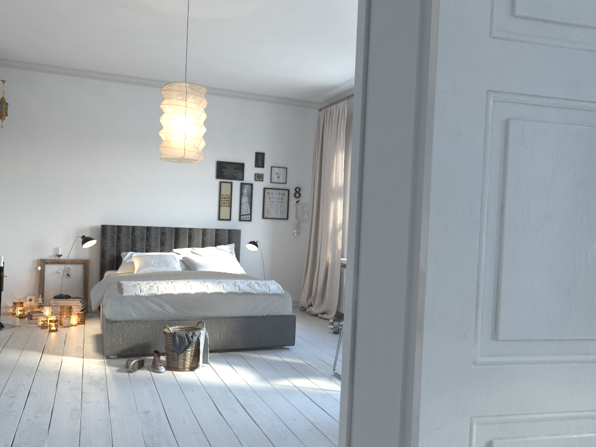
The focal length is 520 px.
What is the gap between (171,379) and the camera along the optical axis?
3750mm

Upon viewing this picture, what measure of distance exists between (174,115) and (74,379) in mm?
1989

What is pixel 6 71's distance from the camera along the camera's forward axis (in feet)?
18.8

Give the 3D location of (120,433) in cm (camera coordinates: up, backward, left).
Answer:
(-108, -279, 96)

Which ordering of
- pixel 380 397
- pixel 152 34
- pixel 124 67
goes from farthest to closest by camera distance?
pixel 124 67, pixel 152 34, pixel 380 397

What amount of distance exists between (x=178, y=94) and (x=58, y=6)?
4.86 ft

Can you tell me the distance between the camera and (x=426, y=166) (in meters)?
1.12

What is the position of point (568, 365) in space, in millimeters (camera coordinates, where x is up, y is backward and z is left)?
(-307, -1192, -626)

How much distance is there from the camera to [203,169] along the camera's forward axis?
6583 mm

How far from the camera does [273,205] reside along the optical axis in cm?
694

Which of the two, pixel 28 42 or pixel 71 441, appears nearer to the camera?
pixel 71 441

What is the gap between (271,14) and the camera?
411cm

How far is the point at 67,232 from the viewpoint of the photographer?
602 centimetres

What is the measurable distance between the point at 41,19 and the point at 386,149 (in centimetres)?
429

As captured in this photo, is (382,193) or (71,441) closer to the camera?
(382,193)

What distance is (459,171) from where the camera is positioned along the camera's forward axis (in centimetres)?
111

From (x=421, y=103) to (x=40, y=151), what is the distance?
18.8 feet

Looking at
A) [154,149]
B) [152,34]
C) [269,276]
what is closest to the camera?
[152,34]

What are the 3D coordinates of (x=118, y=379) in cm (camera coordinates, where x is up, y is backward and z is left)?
(-105, -370, 129)

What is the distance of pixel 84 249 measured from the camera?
6.09 metres

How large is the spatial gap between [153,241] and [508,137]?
555 centimetres

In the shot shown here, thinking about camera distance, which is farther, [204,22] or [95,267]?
[95,267]

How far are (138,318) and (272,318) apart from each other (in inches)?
46.0
